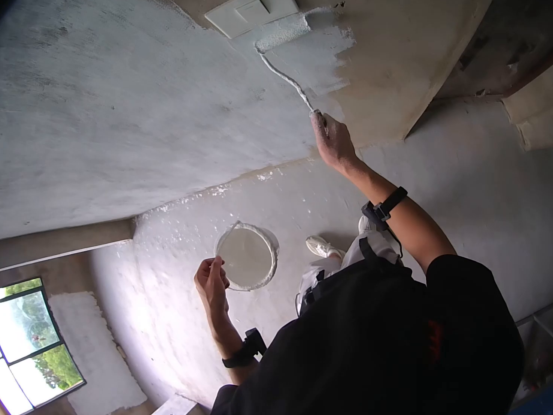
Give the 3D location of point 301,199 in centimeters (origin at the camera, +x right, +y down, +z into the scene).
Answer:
(17.1, -5.3, 155.1)

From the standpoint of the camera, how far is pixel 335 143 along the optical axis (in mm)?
426

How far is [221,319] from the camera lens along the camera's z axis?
41.5 cm

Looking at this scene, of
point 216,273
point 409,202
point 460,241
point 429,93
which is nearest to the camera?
point 409,202

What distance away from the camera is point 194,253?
1971 mm

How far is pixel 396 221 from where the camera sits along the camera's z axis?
39.3cm

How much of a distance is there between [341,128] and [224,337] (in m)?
0.48

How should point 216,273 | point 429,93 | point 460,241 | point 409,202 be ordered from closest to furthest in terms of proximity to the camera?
point 409,202 < point 216,273 < point 429,93 < point 460,241

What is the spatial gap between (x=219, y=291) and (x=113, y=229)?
252.3 centimetres

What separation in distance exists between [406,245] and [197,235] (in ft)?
5.98

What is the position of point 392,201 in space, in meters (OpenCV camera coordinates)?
(0.219, -0.014, 0.397)

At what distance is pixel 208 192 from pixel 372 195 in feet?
5.20

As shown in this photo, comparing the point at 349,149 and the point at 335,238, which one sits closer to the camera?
the point at 349,149

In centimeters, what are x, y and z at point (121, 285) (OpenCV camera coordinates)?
(-211.4, 100.8, 246.2)

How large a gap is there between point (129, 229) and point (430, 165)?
9.762 feet

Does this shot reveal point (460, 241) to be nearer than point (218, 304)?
No

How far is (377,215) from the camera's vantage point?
1.420 ft

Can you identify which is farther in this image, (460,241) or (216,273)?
(460,241)

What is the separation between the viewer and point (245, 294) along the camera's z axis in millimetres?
1637

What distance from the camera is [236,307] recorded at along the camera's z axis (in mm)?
1700

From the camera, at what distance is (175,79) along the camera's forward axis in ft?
1.22

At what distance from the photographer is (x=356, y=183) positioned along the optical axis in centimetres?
44.2

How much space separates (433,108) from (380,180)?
50.58 inches
